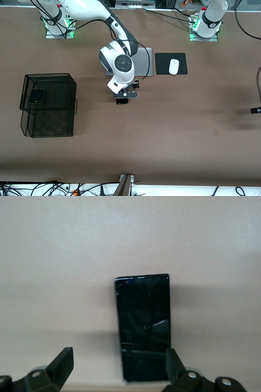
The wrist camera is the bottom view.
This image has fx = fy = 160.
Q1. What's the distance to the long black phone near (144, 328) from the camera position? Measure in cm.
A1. 21.3 cm.

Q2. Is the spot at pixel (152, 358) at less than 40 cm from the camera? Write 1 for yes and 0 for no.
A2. 1

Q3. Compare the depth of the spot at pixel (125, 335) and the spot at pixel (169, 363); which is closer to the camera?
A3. The spot at pixel (169, 363).

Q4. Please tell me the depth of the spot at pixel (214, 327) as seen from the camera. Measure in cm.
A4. 22.4 cm.

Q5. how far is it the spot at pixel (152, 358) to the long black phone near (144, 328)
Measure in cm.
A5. 4.6 cm.

